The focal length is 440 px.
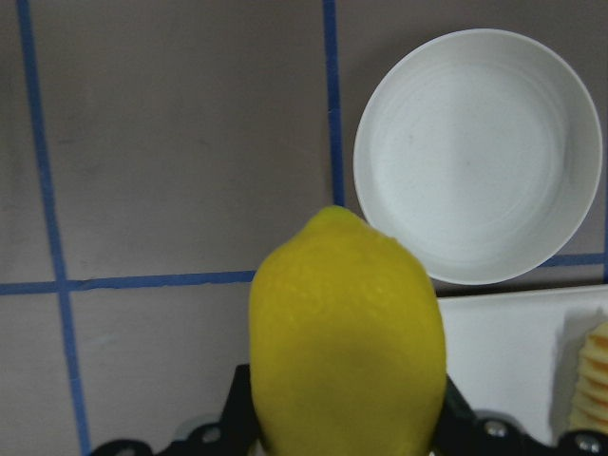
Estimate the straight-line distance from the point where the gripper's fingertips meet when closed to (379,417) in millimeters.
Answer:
46

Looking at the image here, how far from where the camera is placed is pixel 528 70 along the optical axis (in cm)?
34.8

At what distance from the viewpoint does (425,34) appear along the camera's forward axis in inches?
13.84

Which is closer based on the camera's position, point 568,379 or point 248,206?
point 248,206

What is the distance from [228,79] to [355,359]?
11.44 inches

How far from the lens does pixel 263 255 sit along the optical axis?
37.4 centimetres

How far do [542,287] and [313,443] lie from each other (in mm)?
340

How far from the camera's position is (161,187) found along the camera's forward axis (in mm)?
362

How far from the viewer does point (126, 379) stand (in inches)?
15.25

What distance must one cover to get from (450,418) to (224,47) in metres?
0.314

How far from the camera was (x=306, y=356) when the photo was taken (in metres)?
0.116

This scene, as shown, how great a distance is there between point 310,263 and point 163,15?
30.2cm

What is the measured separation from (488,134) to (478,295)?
138mm

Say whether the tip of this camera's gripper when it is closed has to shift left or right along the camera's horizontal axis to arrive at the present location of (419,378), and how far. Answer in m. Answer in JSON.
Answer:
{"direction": "right", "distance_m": 0.018}

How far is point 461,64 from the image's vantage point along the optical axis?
0.350 m

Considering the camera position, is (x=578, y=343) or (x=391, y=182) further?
(x=578, y=343)

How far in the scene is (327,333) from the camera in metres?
0.115

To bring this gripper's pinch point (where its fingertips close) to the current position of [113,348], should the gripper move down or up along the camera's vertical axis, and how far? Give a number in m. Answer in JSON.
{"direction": "down", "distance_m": 0.046}

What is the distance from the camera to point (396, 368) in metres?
0.115

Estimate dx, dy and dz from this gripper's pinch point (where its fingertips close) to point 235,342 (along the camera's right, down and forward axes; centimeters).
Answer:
(-7.4, 4.2, 22.6)

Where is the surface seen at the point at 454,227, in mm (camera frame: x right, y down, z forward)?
(125, 0, 371)

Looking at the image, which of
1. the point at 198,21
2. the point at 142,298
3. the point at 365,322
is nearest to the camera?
the point at 365,322

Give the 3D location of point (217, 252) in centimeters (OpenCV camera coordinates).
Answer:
(-7.5, 2.0, 37.3)

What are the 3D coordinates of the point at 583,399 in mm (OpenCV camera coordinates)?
(237, 146, 375)

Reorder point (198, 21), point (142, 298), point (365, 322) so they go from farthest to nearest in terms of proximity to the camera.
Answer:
point (142, 298) → point (198, 21) → point (365, 322)

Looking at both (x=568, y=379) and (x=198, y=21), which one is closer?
(x=198, y=21)

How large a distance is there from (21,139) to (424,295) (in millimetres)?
357
